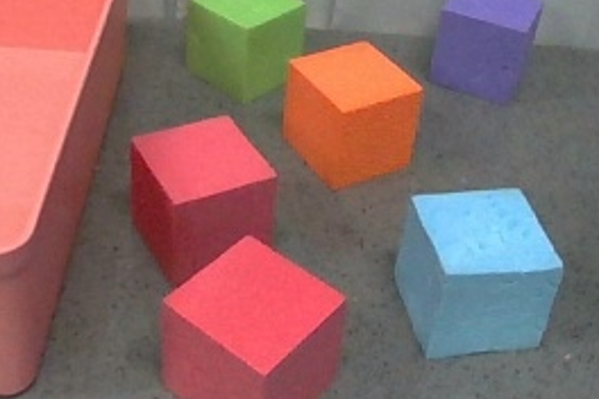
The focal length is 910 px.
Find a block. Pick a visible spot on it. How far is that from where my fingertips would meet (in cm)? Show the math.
Where the fingertips would meet: pixel (335, 277), depth ~ 10.2 cm
Block: pixel (252, 332), depth ~ 38.6 cm
Forward = object depth - fingertip depth = 38.6 - 10.2 = 28.4 cm
Right of the fingertips ~ -0.6 cm
Down from the fingertips ~ 7.5 cm
Distance = sqrt(forward**2 + right**2 + down**2) = sqrt(28.4**2 + (-0.6)**2 + 7.5**2) = 29.4 cm
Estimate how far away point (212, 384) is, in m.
0.40
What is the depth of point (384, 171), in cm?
57.7
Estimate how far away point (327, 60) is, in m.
0.57
